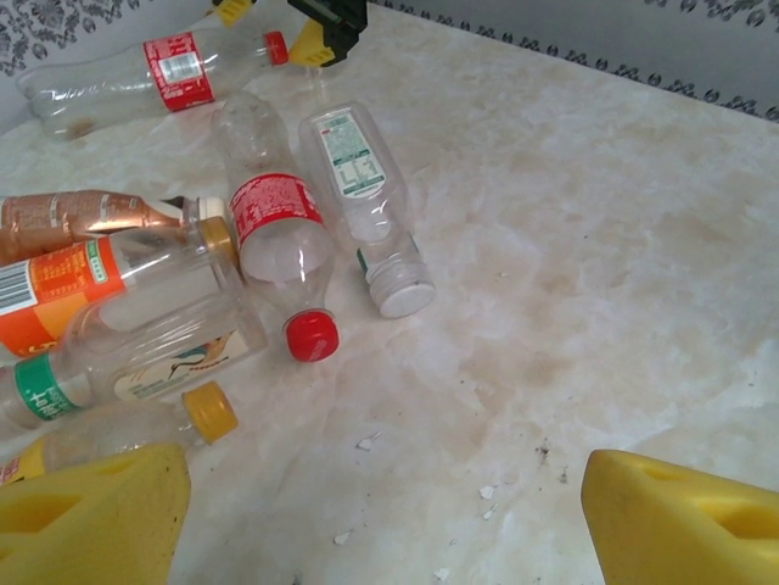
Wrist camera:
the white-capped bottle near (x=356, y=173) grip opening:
0.056 meters
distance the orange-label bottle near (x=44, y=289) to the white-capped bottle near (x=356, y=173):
0.205 meters
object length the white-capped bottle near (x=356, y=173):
0.162 meters
